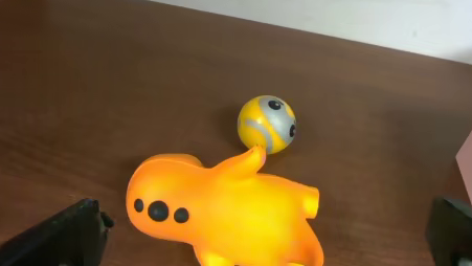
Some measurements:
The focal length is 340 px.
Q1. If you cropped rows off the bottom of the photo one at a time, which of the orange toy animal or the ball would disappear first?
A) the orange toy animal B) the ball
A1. A

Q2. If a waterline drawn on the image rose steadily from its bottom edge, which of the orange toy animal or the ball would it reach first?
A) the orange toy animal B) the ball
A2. A

